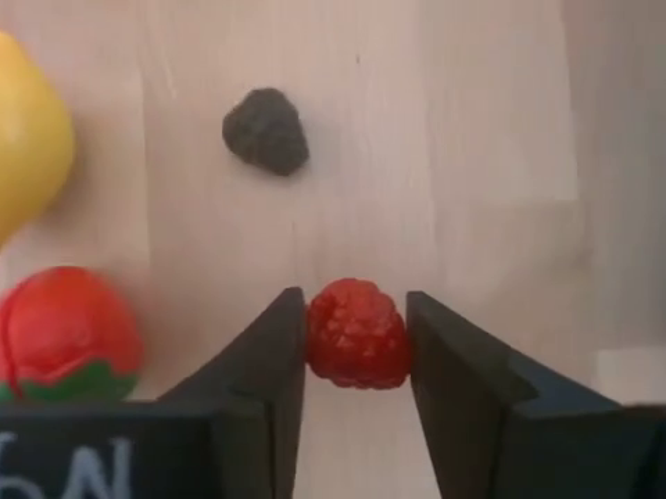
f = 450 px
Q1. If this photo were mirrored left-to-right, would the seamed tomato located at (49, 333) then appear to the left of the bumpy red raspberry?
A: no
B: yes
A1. A

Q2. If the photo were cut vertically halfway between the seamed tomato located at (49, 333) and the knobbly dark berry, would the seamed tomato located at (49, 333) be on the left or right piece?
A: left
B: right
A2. A

